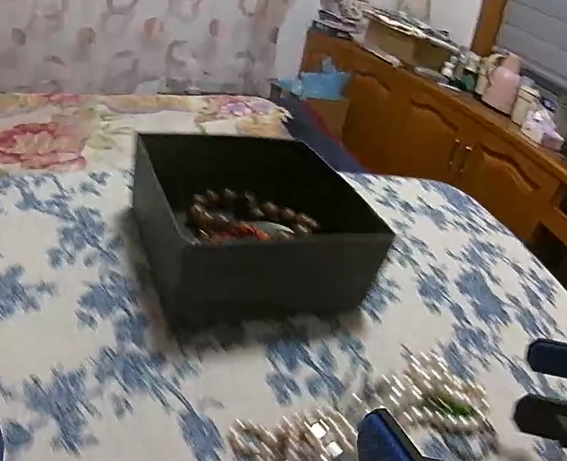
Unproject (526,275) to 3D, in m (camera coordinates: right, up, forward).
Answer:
(0.251, -0.035, 0.403)

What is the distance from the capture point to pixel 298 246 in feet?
0.721

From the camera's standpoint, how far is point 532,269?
1.375 feet

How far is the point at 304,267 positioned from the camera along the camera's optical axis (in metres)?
0.231

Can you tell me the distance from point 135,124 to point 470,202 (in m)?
0.928

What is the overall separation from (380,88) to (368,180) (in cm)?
152.8

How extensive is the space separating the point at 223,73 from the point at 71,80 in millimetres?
745

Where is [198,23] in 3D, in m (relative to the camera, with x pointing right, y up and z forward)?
(-0.352, 1.004, 1.943)

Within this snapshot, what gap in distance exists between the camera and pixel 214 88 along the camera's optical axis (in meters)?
2.164

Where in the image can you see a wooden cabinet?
[506, 170]

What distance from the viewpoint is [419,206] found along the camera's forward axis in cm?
44.9

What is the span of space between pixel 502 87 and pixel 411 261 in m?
1.550

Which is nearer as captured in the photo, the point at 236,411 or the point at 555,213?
the point at 236,411

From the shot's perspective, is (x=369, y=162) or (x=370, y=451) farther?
(x=369, y=162)

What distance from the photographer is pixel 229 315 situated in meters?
0.231

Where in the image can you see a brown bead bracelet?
(251, 224)

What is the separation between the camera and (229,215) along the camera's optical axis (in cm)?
32.6

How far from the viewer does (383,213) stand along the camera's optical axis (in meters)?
0.408

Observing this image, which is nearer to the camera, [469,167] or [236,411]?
[236,411]
